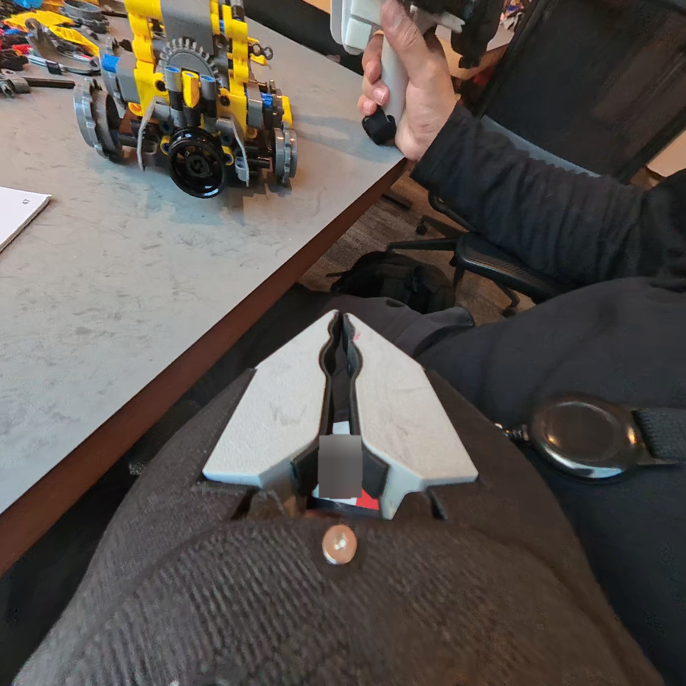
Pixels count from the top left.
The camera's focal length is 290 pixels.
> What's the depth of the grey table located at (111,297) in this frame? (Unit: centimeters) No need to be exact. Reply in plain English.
In camera coordinates, the grey table located at (111,297) has a depth of 14 centimeters.
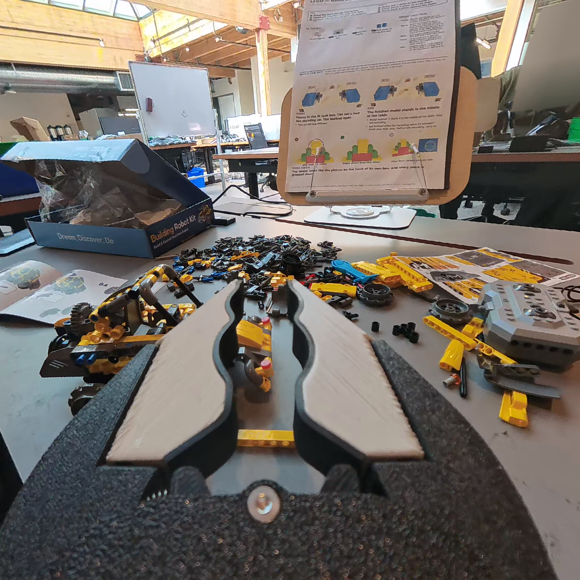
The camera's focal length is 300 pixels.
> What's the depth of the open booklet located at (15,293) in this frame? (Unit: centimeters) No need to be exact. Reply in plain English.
In camera coordinates, the open booklet located at (15,293) has a depth of 39 centimeters.
